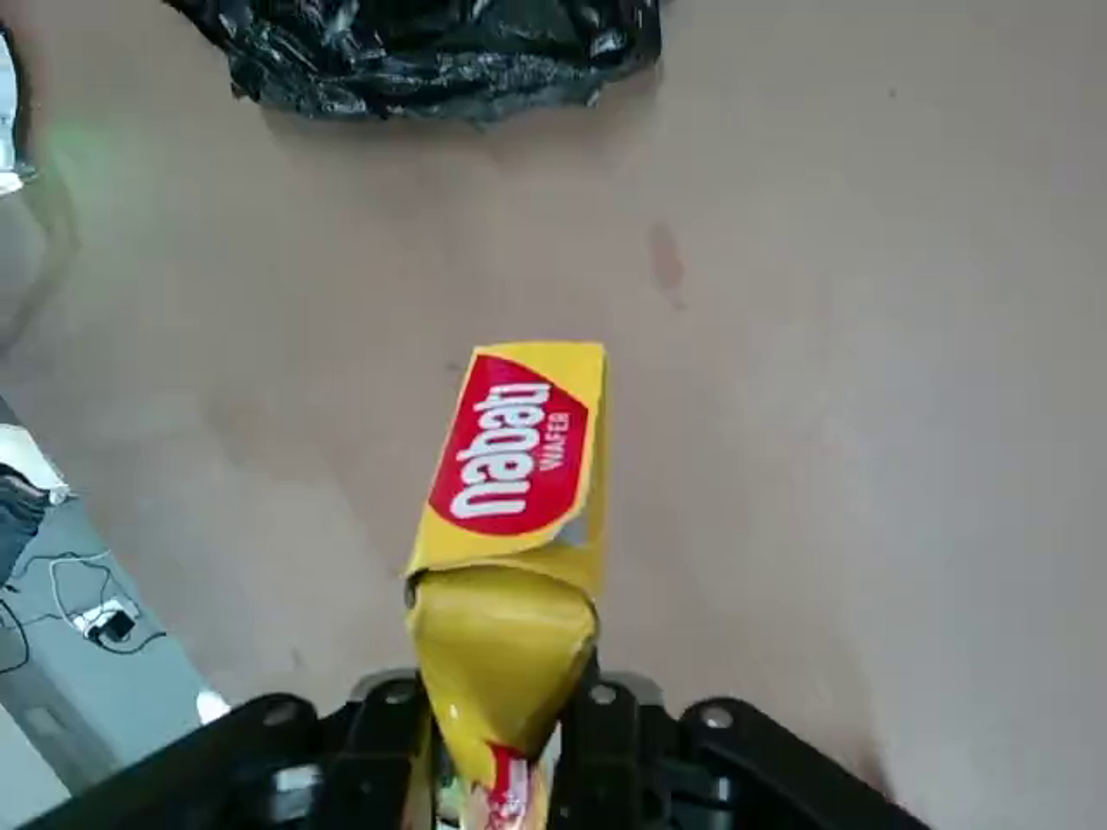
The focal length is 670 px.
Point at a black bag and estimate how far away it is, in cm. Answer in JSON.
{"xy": [317, 59], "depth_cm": 48.0}
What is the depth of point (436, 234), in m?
0.57
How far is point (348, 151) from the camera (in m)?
0.55
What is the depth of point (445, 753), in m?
0.12
